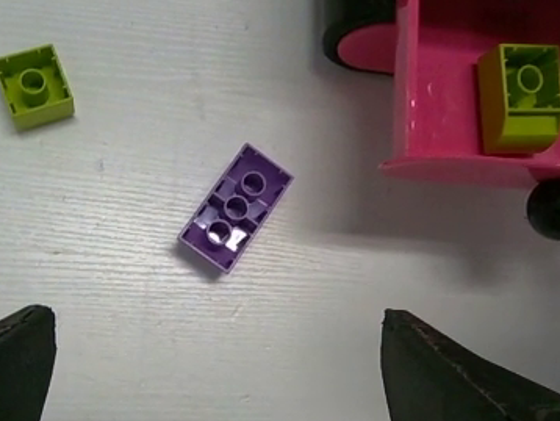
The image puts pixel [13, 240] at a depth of 0.303 m.
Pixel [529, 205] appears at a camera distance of 0.298 m.
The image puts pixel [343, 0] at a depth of 0.333 m.
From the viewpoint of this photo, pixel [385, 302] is 0.351 m away.
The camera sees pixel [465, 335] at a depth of 0.360 m.
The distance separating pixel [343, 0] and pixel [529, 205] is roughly 0.141 m.
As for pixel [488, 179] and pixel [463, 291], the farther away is pixel [463, 291].
